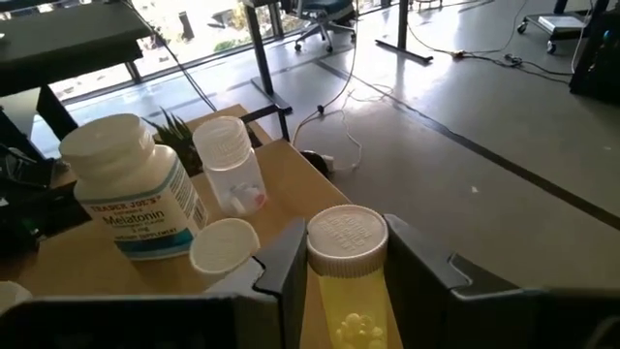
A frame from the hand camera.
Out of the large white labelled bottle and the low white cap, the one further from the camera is the large white labelled bottle.
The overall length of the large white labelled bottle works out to 9 centimeters.
